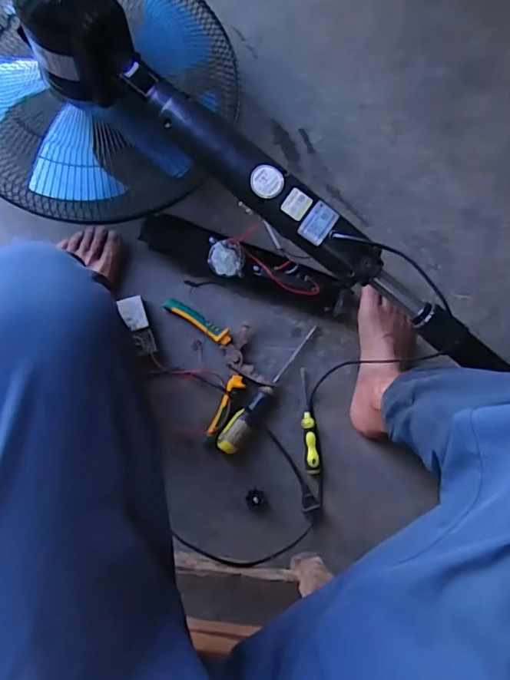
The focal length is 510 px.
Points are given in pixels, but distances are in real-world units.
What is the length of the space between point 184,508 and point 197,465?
6.4cm

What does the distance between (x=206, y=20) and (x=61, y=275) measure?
583mm

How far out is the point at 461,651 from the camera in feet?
1.097

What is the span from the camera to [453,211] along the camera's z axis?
86.1 cm

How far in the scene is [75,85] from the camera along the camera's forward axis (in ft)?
2.074

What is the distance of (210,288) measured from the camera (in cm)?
75.2

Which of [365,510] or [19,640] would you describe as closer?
[19,640]

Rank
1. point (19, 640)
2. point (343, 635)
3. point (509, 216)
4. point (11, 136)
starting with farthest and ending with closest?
point (509, 216)
point (11, 136)
point (343, 635)
point (19, 640)

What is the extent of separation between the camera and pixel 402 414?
1.977 ft

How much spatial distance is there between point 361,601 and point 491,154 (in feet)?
2.588

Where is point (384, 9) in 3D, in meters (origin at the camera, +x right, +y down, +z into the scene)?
(0.222, -0.567, 0.882)

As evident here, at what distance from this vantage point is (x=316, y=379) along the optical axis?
769 mm

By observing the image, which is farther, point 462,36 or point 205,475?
point 462,36

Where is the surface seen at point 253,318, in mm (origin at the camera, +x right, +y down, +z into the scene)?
(-2, -31, 759)

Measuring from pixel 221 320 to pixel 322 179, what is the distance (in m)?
0.291

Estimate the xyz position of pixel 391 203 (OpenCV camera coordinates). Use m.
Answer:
(0.226, -0.226, 0.852)

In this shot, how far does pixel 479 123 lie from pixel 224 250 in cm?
52.5

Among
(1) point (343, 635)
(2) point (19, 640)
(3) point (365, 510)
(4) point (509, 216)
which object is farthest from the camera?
(4) point (509, 216)

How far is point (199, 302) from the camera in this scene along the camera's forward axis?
752 mm

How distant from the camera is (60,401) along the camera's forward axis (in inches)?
11.29

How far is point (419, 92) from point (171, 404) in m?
0.673

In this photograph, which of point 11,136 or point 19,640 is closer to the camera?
point 19,640

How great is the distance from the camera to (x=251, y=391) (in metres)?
0.750
